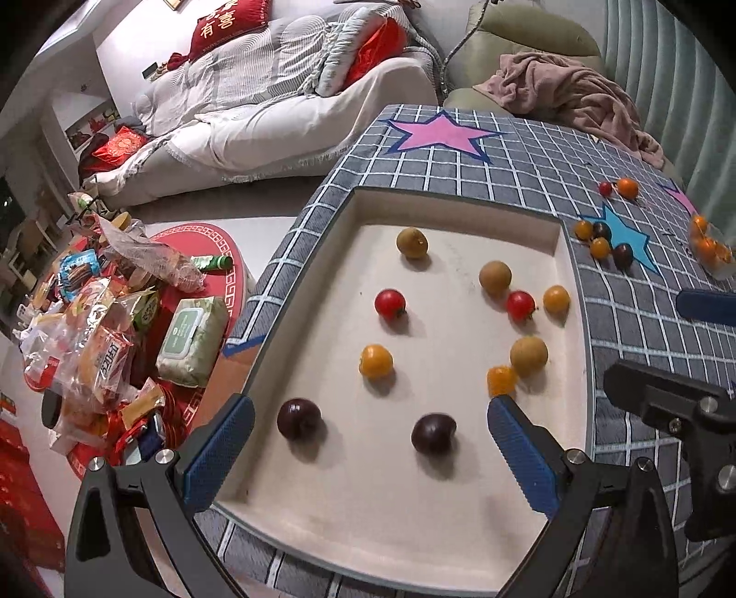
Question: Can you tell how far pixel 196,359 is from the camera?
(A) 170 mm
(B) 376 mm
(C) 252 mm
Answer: B

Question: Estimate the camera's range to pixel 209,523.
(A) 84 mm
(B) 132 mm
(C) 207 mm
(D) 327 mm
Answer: B

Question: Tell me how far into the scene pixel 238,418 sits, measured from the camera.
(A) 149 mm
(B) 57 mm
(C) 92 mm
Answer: C

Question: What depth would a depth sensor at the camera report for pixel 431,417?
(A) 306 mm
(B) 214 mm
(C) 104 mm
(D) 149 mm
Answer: D

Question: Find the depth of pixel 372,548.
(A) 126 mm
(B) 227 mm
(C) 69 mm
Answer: A

